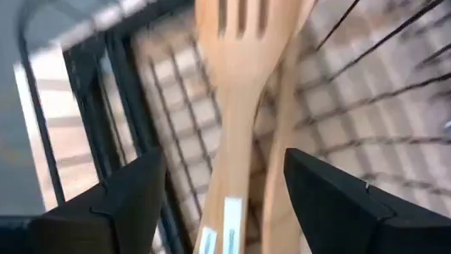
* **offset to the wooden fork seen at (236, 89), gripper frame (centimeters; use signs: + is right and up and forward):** [+1, +1, +7]
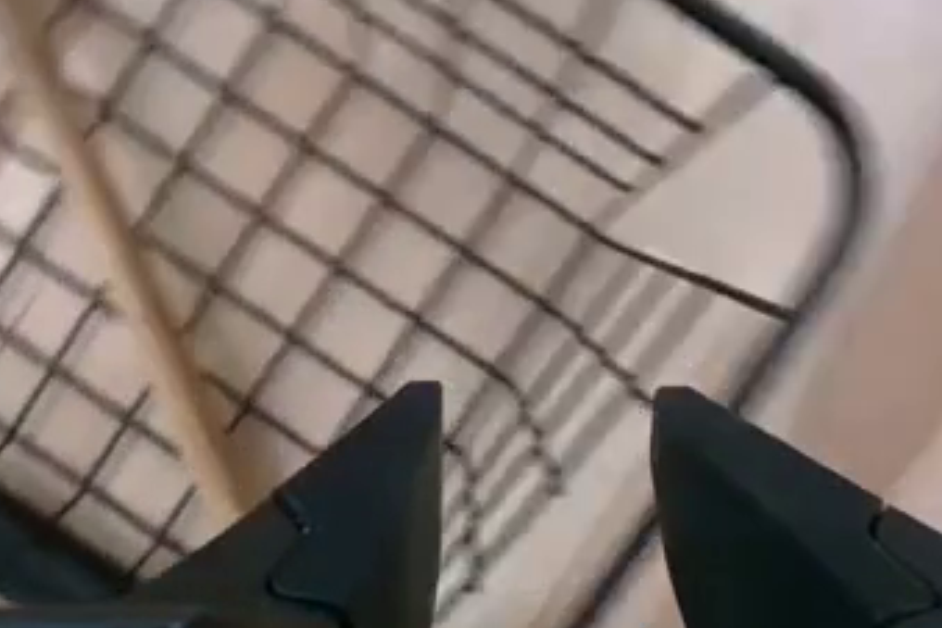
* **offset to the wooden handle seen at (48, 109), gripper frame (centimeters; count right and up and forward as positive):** [-14, +1, +17]
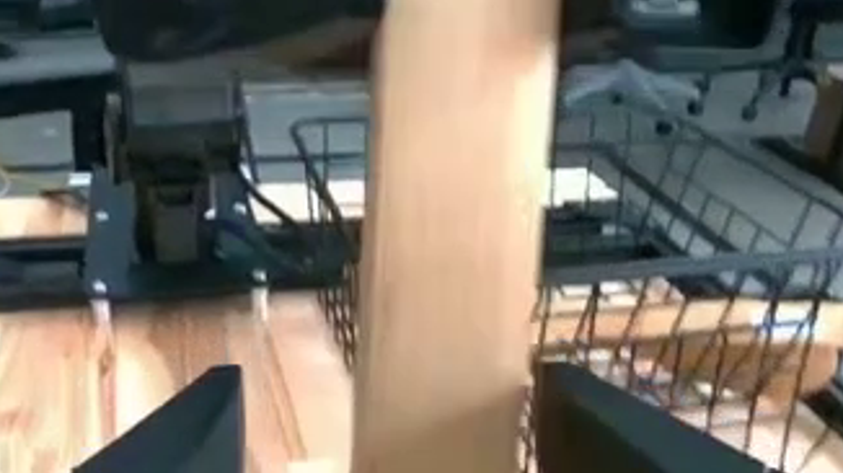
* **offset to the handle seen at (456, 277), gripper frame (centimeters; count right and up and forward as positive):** [+1, +2, +0]
